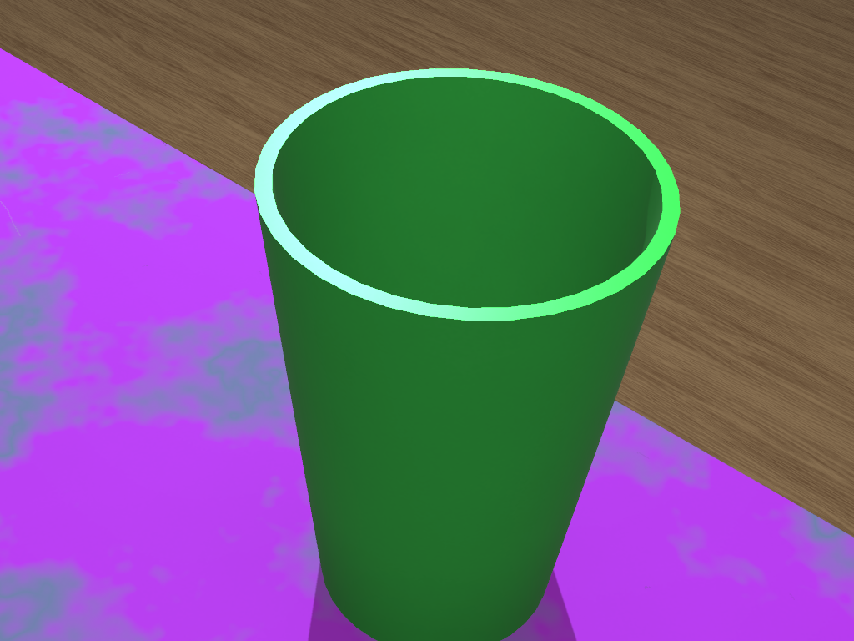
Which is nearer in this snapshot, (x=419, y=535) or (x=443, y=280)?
(x=419, y=535)

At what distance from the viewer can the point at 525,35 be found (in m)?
2.040

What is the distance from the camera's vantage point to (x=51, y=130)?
421 mm

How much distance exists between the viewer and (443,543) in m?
0.250

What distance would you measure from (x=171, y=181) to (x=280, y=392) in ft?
0.322

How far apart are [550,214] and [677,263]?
140.1 cm

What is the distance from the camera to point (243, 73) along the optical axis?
1.918 meters

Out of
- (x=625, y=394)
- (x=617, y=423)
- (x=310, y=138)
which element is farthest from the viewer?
(x=625, y=394)

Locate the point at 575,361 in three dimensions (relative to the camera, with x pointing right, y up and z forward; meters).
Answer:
(0.024, -0.007, 0.219)

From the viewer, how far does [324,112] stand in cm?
24.7

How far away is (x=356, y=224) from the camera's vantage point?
268 millimetres

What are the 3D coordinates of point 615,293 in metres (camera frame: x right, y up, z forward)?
(0.030, 0.004, 0.211)

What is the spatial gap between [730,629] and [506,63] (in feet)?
5.719

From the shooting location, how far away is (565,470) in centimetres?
24.6

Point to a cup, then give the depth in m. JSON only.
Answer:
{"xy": [449, 394], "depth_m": 0.218}

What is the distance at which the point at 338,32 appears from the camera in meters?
2.019

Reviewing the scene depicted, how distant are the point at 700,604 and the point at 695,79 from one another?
5.764ft

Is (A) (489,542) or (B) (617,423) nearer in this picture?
(A) (489,542)
